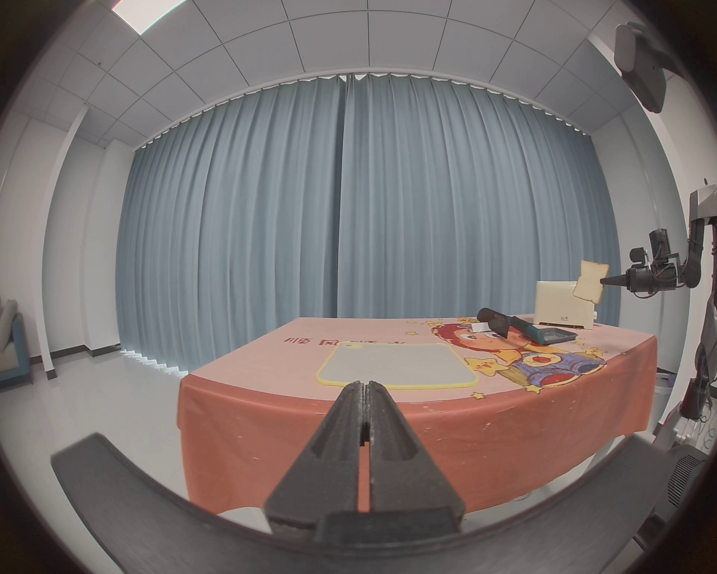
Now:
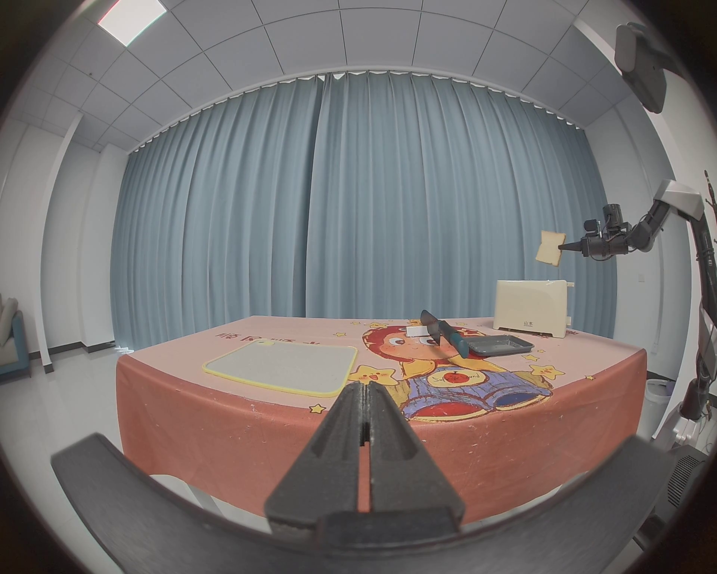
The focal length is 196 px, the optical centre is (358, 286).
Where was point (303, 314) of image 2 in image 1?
[333, 315]
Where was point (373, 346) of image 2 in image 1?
[454, 342]
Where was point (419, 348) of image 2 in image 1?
[493, 341]
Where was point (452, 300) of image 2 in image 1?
[477, 300]
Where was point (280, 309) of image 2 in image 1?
[308, 311]
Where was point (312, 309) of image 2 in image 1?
[344, 311]
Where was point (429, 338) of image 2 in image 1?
[492, 332]
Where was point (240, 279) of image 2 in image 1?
[265, 280]
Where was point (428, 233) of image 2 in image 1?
[455, 235]
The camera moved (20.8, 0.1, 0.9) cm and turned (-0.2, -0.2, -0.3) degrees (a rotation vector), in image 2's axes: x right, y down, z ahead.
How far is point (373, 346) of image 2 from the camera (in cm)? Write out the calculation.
Same point in image 1: (454, 342)
Lens distortion: too large to triangulate
Depth by eye ~ 44.1 cm
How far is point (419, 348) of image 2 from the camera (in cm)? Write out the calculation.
Same point in image 1: (493, 341)
Lens distortion: too large to triangulate
Depth by eye ~ 41.6 cm
